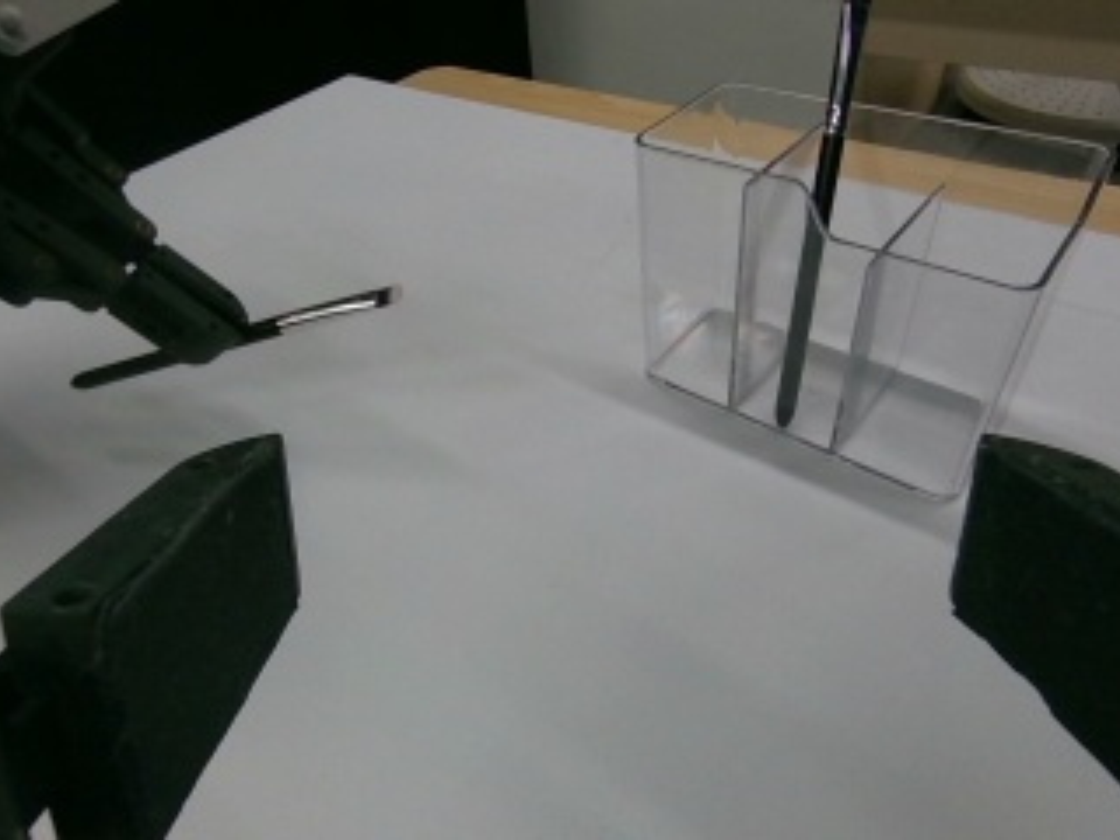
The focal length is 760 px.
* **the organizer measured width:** 126 mm
